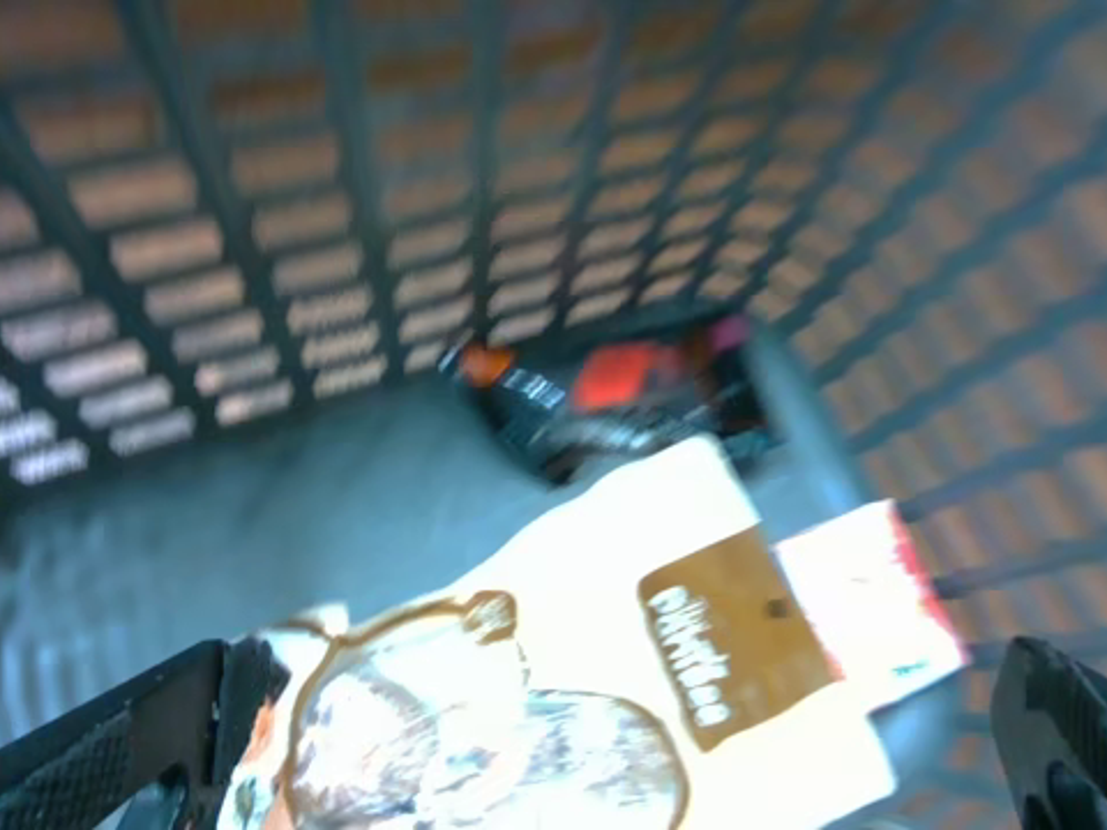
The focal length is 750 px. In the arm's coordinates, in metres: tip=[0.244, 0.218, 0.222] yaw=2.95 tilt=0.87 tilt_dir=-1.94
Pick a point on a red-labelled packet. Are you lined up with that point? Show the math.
Red-labelled packet: at (847, 563)
Spot straight below the gripper: (510, 710)
Error right in the picture ~ 0.141 m
Error up in the picture ~ 0.061 m
Picture right, in the arm's axes = (cos(yaw), sin(yaw)) = (cos(2.95), sin(2.95)) = (-0.982, 0.190)
Picture up, in the arm's axes = (-sin(yaw), cos(yaw)) = (-0.190, -0.982)
Move = error right * picture right + error up * picture up = 0.141 * (-0.982, 0.190) + 0.061 * (-0.190, -0.982) = (-0.150, -0.033) m
Goal = tip + move = (0.244, 0.218) + (-0.150, -0.033) = (0.094, 0.185) m
Distance to move = sqrt((-0.150)**2 + (-0.033)**2) = 0.154 m
Lined up (within 0.02 m)? 0.154 >= 0.02, so no
